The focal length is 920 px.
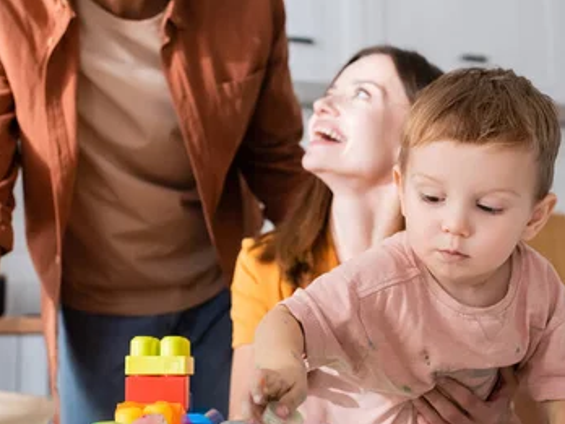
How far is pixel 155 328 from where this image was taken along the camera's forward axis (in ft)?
6.10

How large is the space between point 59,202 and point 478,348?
94 cm

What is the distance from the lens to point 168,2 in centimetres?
193

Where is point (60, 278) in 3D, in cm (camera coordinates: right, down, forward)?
(-43, 13, 178)

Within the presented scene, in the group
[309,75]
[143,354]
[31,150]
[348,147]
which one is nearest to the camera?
[143,354]

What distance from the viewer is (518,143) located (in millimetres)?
1009

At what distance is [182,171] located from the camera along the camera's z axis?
1903 millimetres

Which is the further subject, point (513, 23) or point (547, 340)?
point (513, 23)

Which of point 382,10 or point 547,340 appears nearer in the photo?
point 547,340

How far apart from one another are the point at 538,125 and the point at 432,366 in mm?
296

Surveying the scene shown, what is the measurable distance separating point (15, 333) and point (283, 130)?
1120 millimetres

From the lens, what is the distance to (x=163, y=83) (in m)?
1.86

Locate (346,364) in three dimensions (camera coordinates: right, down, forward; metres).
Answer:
(0.07, 0.18, 1.07)

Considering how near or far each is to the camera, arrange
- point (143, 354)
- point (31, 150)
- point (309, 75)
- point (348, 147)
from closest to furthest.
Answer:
point (143, 354) < point (348, 147) < point (31, 150) < point (309, 75)

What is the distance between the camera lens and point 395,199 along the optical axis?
138 centimetres

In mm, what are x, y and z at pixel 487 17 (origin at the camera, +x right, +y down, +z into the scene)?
(784, -744, 3512)

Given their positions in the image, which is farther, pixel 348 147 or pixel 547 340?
pixel 348 147

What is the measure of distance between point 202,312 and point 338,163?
26.8 inches

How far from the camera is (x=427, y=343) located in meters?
1.05

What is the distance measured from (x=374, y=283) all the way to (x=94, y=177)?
955 millimetres

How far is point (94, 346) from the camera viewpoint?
6.11ft

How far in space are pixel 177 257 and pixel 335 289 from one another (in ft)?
3.06

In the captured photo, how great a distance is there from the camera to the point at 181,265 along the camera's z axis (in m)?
1.92
